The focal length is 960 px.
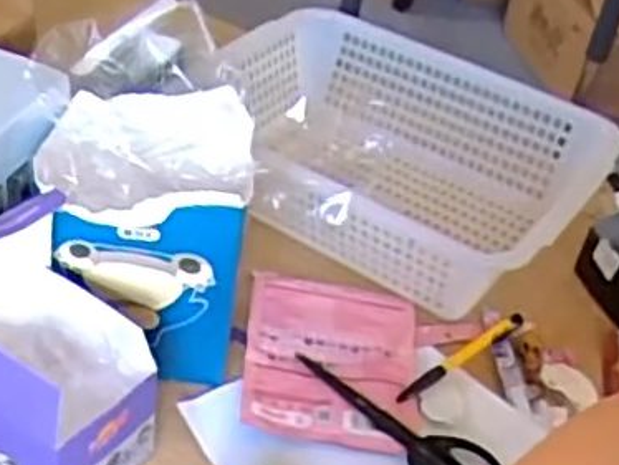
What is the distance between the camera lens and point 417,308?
81.5 cm

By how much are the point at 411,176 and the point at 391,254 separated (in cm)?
20.1

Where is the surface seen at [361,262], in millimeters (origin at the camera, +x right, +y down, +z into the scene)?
(44, 25, 820)

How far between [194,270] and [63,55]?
0.634ft

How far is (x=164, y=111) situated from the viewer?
0.686 meters

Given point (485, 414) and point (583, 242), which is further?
point (583, 242)

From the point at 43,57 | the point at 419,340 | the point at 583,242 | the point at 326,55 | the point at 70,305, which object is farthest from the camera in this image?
the point at 326,55

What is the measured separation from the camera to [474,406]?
723 millimetres

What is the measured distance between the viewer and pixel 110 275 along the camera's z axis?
642mm

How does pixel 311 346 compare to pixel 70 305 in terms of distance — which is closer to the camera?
pixel 70 305

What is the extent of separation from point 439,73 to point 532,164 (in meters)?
0.127

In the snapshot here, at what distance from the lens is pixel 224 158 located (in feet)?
2.265

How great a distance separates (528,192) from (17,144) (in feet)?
1.689

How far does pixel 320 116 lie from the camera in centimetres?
101.7

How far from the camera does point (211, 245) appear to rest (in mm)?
631

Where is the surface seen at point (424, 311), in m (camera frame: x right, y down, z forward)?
(0.096, 0.067, 0.820)

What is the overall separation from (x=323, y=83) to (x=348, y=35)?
2.16 inches

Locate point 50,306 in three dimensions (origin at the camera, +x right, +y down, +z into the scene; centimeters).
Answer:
(-16.7, 4.8, 60.8)

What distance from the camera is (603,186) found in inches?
32.94

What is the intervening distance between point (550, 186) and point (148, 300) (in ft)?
1.474

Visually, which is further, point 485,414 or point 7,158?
point 485,414

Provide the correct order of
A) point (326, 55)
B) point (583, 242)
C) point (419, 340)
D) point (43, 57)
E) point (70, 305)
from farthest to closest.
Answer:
point (326, 55) → point (583, 242) → point (419, 340) → point (43, 57) → point (70, 305)

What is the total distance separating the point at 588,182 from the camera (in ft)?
2.792
